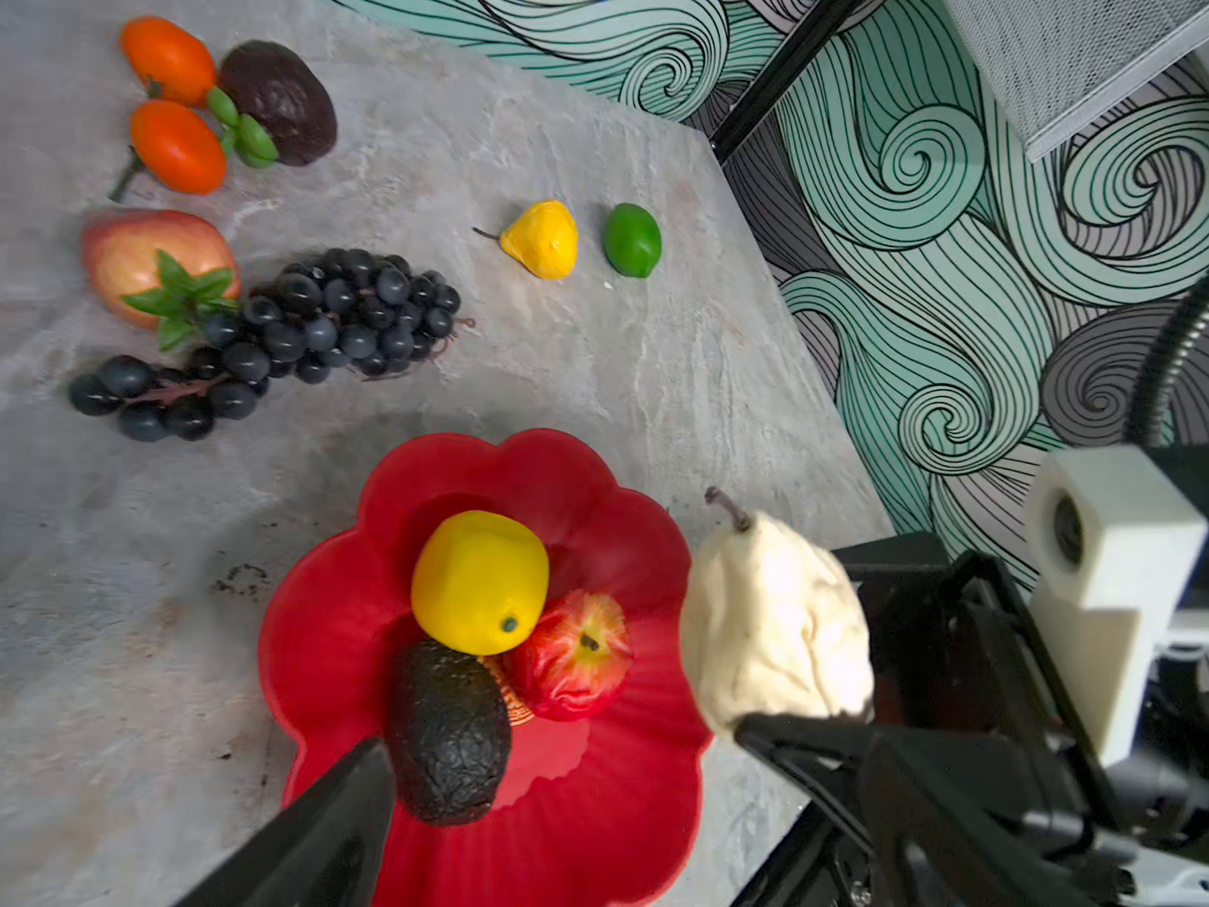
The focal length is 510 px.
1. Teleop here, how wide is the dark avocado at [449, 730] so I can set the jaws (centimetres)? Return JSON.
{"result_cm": 5.7}
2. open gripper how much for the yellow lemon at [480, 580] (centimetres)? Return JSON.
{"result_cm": 6.8}
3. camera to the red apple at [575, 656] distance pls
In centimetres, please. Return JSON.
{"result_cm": 26.4}
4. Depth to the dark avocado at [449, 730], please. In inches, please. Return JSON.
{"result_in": 9.0}
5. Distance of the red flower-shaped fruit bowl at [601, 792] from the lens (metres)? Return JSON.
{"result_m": 0.297}
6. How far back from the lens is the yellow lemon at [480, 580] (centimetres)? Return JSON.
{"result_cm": 24.3}
